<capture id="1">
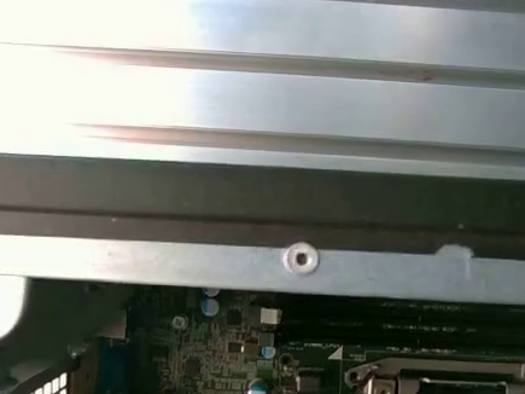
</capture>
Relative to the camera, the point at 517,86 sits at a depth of 25 cm.
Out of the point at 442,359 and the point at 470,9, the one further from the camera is the point at 470,9.
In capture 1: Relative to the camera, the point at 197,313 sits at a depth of 22 cm.
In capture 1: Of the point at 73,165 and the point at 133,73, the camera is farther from the point at 133,73.
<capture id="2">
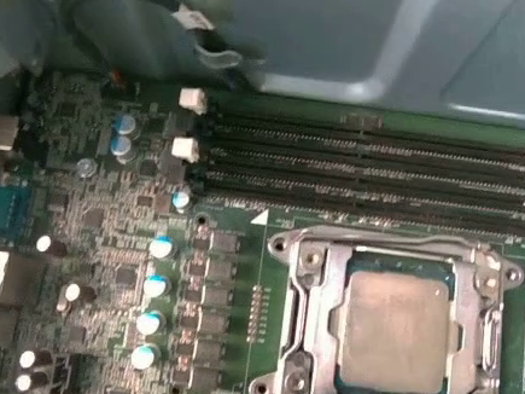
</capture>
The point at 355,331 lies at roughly 17 cm from the camera.
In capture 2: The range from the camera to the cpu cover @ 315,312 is 18 cm.
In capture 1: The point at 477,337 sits 21 cm from the camera.
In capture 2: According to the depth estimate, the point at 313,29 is 17 cm from the camera.
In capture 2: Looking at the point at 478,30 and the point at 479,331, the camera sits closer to the point at 478,30.
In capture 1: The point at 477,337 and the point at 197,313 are 13 cm apart.
